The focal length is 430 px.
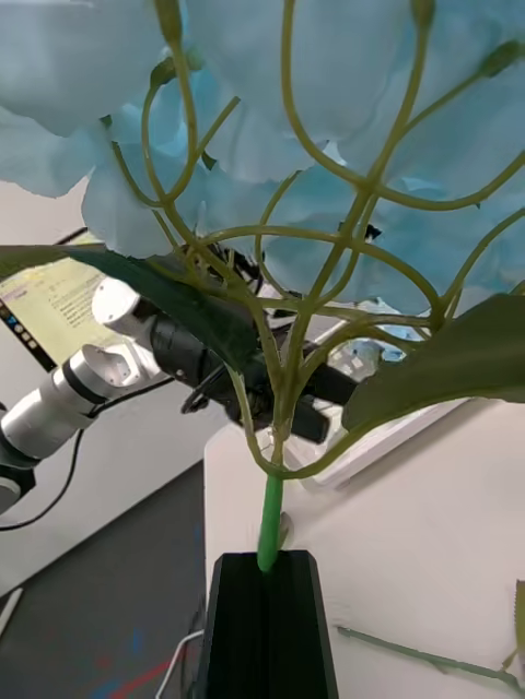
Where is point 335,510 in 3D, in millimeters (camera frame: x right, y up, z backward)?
(107, -218, -585)

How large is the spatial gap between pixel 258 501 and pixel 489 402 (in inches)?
14.95

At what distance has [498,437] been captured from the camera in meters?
0.521

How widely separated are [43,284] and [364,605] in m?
1.793

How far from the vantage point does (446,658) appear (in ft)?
1.188

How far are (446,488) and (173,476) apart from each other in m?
2.373

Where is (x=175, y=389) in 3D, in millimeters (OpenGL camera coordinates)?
(-463, -219, -2454)

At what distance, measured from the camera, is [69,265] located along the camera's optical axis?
187.0cm

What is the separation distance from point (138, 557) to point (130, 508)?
0.534m

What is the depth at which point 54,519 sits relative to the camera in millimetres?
2625

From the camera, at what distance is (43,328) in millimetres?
1798

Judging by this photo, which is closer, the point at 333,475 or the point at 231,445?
the point at 333,475

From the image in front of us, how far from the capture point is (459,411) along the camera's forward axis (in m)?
0.597

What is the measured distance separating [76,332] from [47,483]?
118.6 cm

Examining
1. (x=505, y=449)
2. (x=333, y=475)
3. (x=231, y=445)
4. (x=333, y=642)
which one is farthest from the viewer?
(x=231, y=445)

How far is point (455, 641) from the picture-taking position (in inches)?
14.55

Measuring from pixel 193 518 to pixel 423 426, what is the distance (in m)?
1.890

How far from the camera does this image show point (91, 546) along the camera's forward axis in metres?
2.619

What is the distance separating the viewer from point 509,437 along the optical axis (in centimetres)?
51.1

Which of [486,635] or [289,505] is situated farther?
[289,505]

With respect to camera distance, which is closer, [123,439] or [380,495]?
[380,495]

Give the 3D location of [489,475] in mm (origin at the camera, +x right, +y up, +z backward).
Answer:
(264, -142, -484)

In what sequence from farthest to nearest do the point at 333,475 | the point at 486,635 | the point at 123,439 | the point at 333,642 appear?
the point at 123,439
the point at 333,475
the point at 333,642
the point at 486,635
